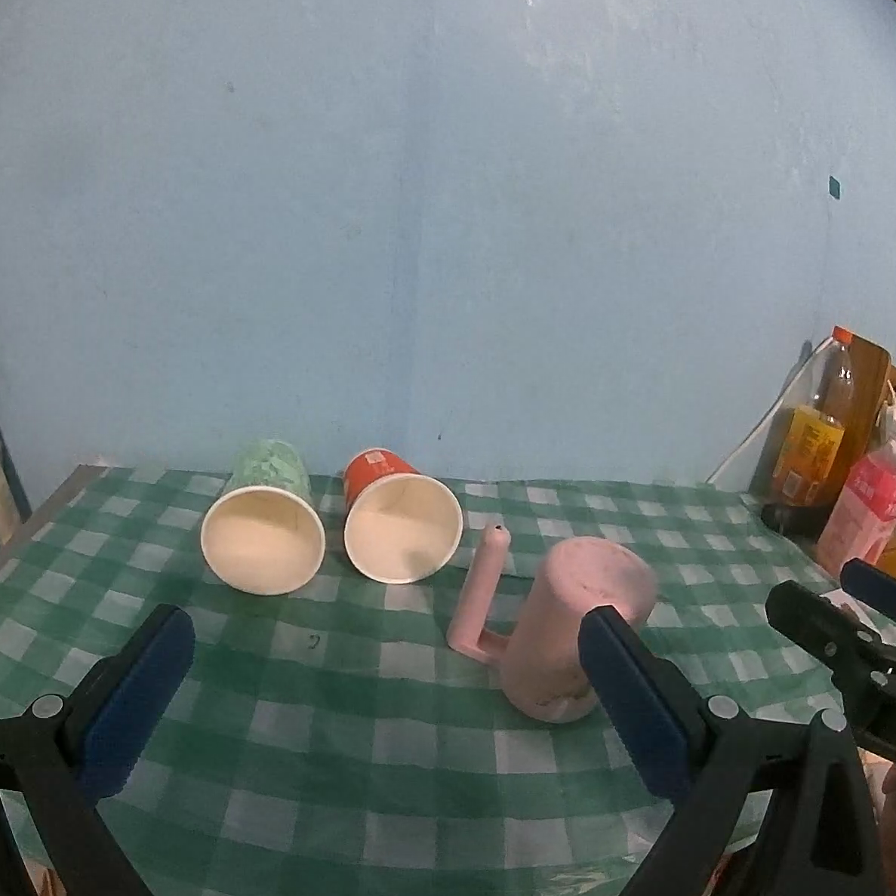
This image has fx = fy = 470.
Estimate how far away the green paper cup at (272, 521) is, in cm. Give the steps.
Real size ≈ 8.2 cm
Edge pixels: (221, 493), (324, 550)
Apparent size = √((324 - 221)² + (550 - 493)²) = 118 px
Distance from the camera = focal length · real size / apparent size = 470 · 8.2 / 118 = 32.7 cm
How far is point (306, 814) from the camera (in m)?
0.183
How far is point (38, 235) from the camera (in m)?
0.343
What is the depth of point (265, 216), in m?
0.362
